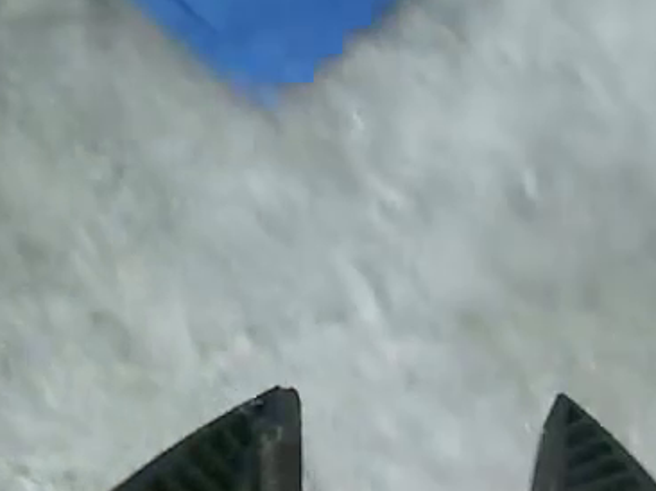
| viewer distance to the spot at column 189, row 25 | 5.8 inches. |
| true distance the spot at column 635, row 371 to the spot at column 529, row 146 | 2.3 inches. |
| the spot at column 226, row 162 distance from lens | 6.3 inches. |
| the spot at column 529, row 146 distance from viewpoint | 6.0 inches. |
